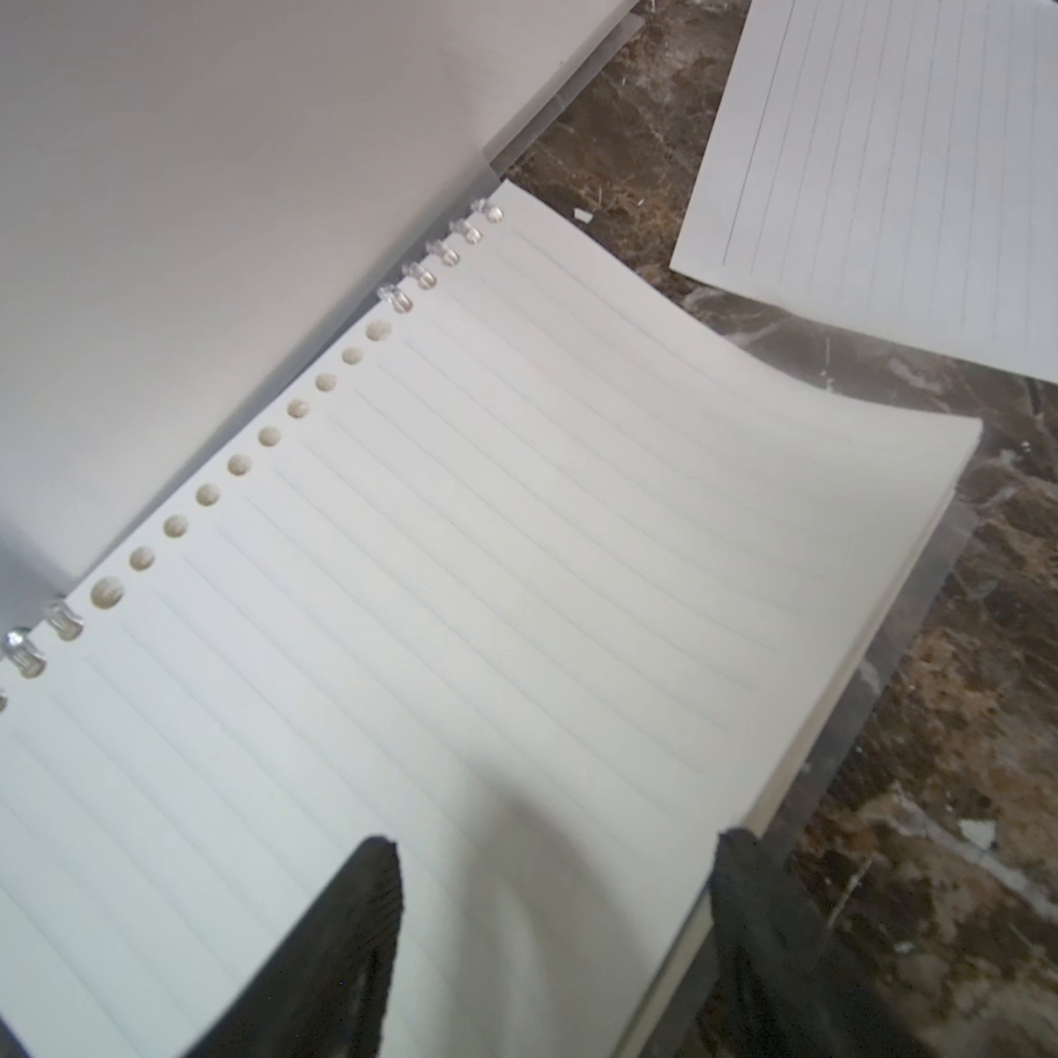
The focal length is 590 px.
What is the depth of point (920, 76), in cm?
20.8
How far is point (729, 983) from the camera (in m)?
0.088
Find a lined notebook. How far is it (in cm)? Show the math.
Pixel: (496, 614)
Opposite edges: (230, 441), (683, 932)
Span in the image = sqrt((683 - 230)**2 + (932 - 441)**2) = 668 px
True span ~ 14.8 cm
Depth = focal length * true span / span in the image = 590 * 14.8 / 668 = 13.1 cm
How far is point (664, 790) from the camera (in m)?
0.124
